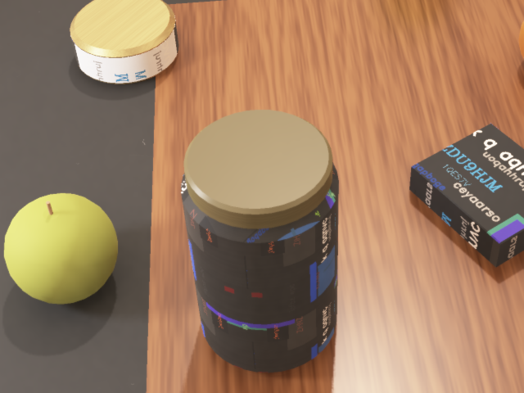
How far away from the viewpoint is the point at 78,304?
25.35 inches

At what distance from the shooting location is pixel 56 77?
0.806m

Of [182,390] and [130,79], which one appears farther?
[130,79]

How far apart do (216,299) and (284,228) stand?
0.074 meters

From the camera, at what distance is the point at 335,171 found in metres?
0.539

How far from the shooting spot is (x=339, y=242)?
2.196 ft

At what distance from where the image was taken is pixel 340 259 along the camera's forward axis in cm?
65.9

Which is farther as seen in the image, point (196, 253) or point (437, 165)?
point (437, 165)

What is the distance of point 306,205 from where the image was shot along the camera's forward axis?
50.5cm

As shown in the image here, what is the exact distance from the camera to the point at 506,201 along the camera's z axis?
65.5cm

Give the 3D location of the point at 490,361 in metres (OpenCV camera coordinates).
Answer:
(0.138, 0.100, 0.599)

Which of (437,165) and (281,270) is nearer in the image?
(281,270)

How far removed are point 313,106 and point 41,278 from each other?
266 mm

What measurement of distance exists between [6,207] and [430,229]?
299 mm

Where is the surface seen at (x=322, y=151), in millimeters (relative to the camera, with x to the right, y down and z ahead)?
(32, -24, 523)

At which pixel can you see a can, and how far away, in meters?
(124, 39), 0.778 meters

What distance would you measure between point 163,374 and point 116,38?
0.297 m

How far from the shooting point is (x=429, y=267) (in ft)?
2.136

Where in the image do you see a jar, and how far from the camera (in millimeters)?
(263, 237), 507 millimeters
